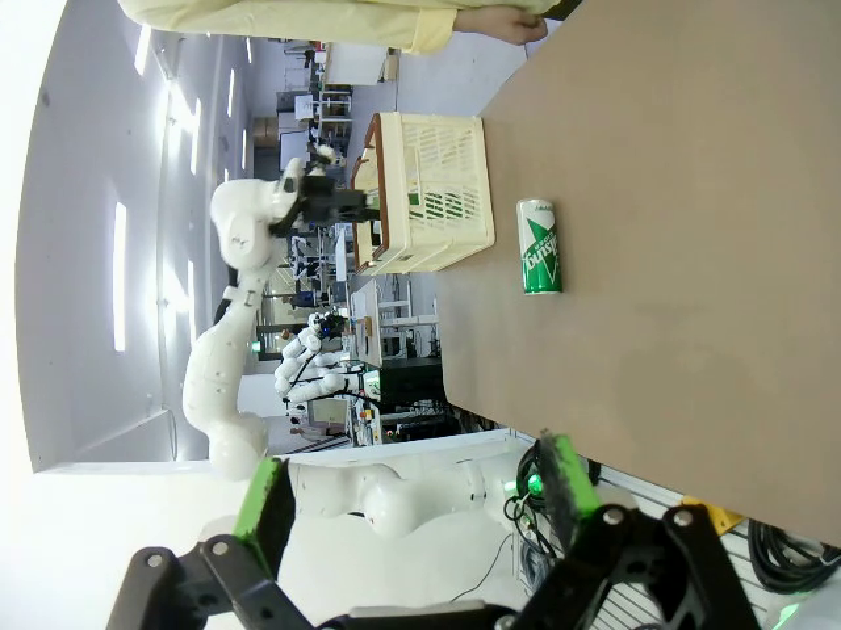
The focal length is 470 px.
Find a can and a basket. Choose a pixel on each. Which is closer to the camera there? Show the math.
Can: at (535, 213), depth ≈ 61.7 cm
Basket: at (422, 171), depth ≈ 79.5 cm
Depths: 61.7 < 79.5
Closer to the camera: can
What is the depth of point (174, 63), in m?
3.644
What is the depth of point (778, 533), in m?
0.384
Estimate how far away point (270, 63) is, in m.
5.101
